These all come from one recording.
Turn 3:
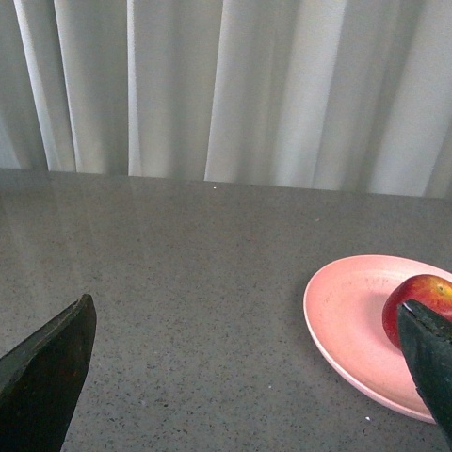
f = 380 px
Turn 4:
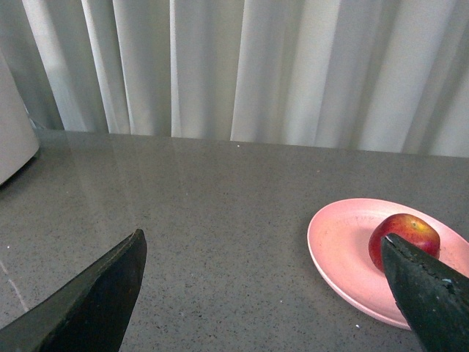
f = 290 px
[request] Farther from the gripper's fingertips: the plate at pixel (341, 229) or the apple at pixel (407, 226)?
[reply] plate
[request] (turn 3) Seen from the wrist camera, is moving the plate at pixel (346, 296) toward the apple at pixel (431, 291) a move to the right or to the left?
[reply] right
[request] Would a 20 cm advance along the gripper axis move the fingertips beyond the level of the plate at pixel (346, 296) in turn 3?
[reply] No
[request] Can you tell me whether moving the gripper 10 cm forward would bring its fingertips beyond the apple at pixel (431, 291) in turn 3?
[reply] No
